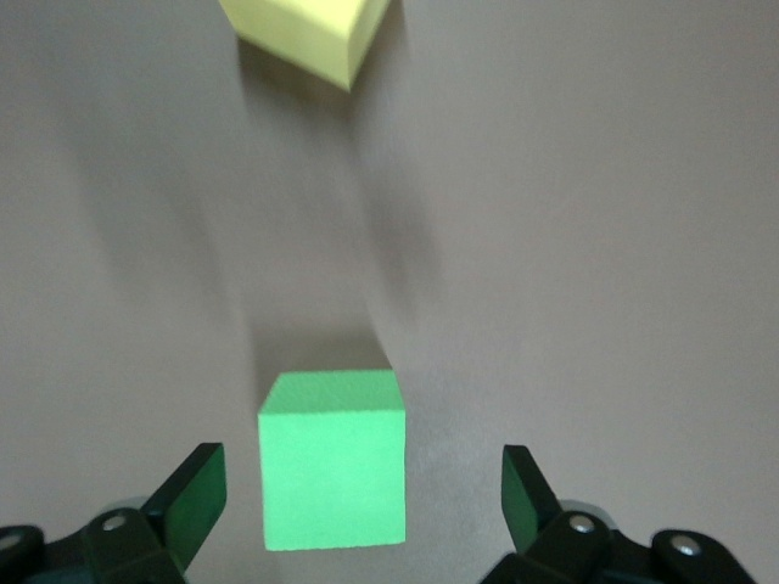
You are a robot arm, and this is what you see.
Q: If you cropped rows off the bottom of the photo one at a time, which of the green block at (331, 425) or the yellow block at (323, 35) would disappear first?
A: The green block
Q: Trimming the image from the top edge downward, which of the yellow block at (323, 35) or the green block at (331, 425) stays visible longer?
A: The green block
